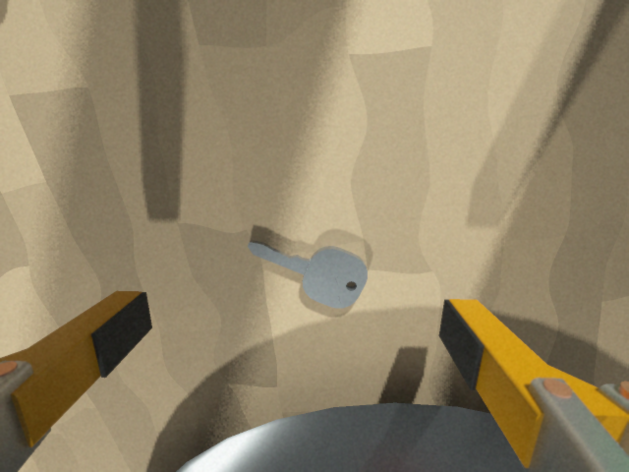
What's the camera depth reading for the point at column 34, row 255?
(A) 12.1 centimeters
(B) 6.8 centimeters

(A) 12.1 centimeters

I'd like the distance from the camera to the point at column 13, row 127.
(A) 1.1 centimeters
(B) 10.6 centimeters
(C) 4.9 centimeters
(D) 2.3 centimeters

(B) 10.6 centimeters

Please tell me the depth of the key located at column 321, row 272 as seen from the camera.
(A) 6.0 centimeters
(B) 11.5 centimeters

(B) 11.5 centimeters

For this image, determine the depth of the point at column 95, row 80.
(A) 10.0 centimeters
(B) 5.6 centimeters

(A) 10.0 centimeters

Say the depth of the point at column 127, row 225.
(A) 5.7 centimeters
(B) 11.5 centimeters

(B) 11.5 centimeters

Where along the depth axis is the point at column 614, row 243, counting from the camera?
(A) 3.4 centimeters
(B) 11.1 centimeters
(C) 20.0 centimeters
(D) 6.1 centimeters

(B) 11.1 centimeters

